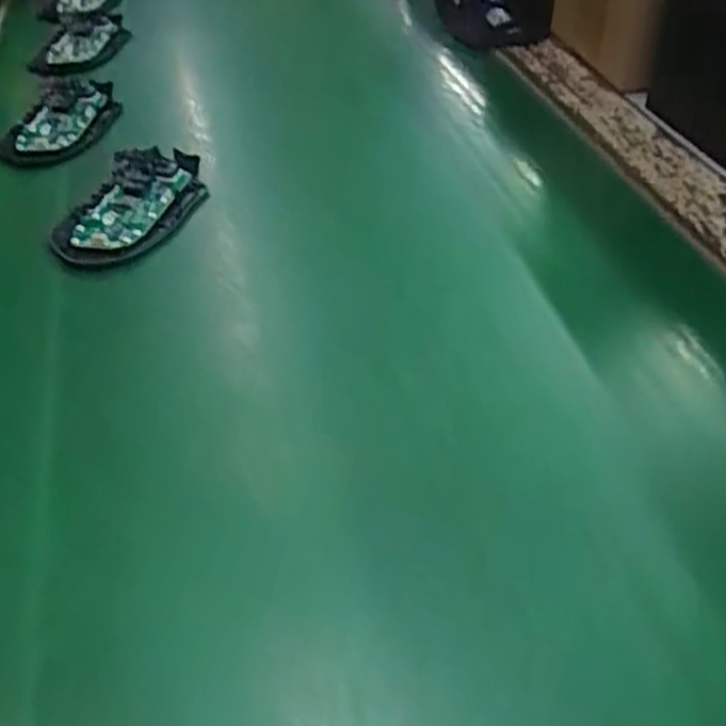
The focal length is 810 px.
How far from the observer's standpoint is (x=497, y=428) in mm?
1412

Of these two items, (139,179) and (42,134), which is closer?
(139,179)

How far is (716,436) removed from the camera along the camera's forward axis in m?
0.466

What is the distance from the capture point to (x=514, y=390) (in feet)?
4.322

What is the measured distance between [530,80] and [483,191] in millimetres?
185

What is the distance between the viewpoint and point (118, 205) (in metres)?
0.515

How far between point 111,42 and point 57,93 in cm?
16.4

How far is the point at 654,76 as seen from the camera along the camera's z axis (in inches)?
30.06

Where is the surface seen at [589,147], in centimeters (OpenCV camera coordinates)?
(16.1, -15.4, 57.7)

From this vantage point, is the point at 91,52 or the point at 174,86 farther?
the point at 174,86

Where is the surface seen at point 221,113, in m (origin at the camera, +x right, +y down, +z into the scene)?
(-0.265, -0.466, 1.507)

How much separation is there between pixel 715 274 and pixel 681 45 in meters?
0.308

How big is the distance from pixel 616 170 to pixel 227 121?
1.099 meters

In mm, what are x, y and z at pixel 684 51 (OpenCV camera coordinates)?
(267, -258, 671)

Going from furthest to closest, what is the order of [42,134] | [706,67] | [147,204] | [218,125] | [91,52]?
[218,125], [91,52], [706,67], [42,134], [147,204]

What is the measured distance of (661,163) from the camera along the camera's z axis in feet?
1.688

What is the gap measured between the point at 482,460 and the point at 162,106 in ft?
3.029

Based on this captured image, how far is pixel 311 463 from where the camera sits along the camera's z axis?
1.619 m

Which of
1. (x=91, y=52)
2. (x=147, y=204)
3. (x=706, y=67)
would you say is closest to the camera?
(x=147, y=204)

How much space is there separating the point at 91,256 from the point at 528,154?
398 mm

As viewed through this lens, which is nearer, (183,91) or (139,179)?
(139,179)

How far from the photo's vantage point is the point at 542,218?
2.330 ft

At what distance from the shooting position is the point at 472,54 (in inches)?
30.28
